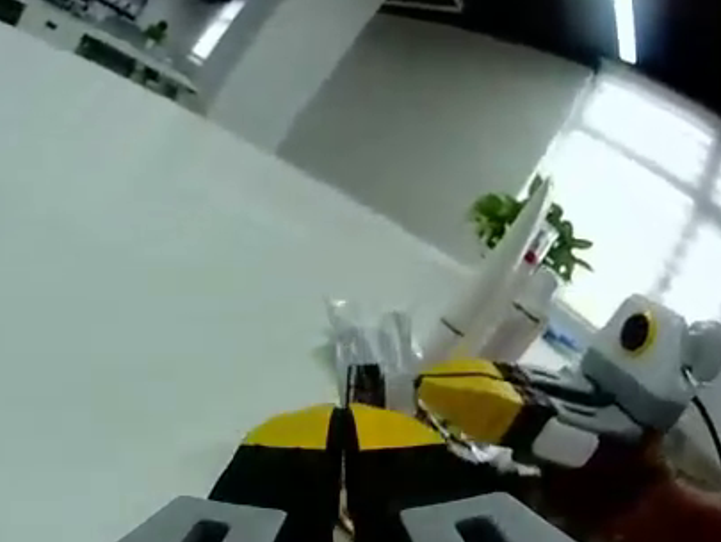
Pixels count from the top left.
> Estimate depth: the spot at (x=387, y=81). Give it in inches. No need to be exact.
127 in.
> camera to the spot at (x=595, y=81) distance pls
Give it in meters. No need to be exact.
2.18 m.
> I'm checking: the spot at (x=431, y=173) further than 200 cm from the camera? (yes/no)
Yes.
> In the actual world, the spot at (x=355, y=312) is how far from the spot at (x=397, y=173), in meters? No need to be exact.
2.82 m.
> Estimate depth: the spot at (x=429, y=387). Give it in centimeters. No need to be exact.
16 cm.
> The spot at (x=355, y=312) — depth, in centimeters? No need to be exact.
31 cm.
